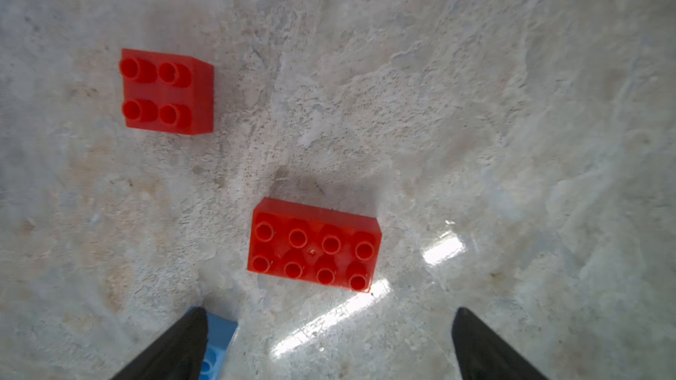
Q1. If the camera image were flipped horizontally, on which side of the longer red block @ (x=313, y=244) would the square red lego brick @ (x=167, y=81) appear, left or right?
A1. Right

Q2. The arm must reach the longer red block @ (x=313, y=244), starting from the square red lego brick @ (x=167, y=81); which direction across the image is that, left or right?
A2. Right

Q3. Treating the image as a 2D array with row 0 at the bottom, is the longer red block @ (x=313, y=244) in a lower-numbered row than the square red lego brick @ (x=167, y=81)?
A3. Yes

